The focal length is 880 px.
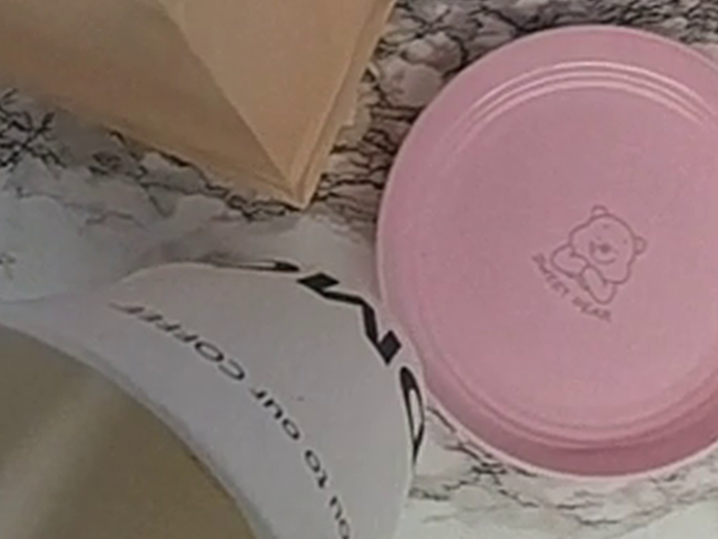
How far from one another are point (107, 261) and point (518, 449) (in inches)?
8.20

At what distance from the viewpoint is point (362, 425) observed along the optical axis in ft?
0.414

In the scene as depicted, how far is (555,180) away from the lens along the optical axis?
39.0cm

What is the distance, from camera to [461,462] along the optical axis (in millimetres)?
389

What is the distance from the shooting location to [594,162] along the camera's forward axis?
389 mm

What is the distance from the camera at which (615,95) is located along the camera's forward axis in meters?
0.386

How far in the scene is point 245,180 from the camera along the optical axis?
1.265 ft

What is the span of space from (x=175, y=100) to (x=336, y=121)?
0.442 feet

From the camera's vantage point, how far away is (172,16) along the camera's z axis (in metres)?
0.170

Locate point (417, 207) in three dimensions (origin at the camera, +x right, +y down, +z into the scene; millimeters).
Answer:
(26, -27, 385)

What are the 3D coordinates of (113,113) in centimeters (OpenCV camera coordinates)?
(-10.0, -6.3, 34.5)

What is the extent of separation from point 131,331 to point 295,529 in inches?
1.12

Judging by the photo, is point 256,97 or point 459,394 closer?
point 256,97

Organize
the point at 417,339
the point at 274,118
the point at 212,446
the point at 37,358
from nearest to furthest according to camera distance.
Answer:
the point at 212,446, the point at 37,358, the point at 274,118, the point at 417,339

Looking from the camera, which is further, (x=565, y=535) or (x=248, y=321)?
(x=565, y=535)

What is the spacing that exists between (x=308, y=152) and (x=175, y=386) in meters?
0.263

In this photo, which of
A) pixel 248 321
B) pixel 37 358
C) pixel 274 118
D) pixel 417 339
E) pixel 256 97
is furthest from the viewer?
pixel 417 339

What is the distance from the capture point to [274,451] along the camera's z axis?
9.5 centimetres

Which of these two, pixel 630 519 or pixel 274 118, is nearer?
pixel 274 118

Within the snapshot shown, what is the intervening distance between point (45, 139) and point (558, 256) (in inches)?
10.00

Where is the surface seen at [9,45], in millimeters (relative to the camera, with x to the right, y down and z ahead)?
(-121, -76, 279)

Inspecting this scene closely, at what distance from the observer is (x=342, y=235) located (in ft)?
1.317

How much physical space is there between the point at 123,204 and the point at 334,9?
16.7cm
